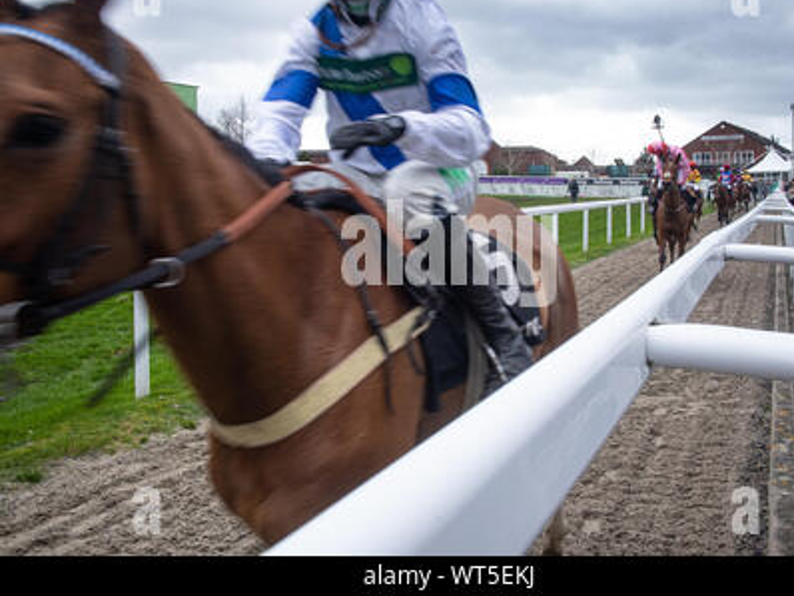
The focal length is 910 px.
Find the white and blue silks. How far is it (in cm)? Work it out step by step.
Position in the image: (378, 88)
Edge pixels: (270, 88), (473, 90)
Size in the image = √((473 − 270)² + (90 − 88)²) = 203 px
Real size ≈ 55.4 cm
Depth = focal length × real size / size in the image = 910 × 55.4 / 203 = 248.3 cm
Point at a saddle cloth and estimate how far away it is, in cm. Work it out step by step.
Position in the image: (453, 315)
Edge pixels: (322, 192), (535, 345)
Size in the image = √((535 − 322)² + (345 − 192)²) = 262 px
Real size ≈ 70.9 cm
Depth = focal length × real size / size in the image = 910 × 70.9 / 262 = 246.3 cm
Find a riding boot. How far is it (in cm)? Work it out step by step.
Position in the image: (491, 317)
Edge pixels: (449, 218), (513, 377)
Size in the image = √((513 − 449)² + (377 − 218)²) = 171 px
Real size ≈ 46.8 cm
Depth = focal length × real size / size in the image = 910 × 46.8 / 171 = 249.1 cm
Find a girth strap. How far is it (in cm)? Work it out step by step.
Position in the image: (324, 389)
Edge pixels: (232, 447), (427, 319)
Size in the image = √((427 − 232)² + (447 − 319)²) = 233 px
Real size ≈ 52.2 cm
Depth = focal length × real size / size in the image = 910 × 52.2 / 233 = 203.9 cm
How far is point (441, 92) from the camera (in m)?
2.428
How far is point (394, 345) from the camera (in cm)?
220.5
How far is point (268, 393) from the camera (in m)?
2.006
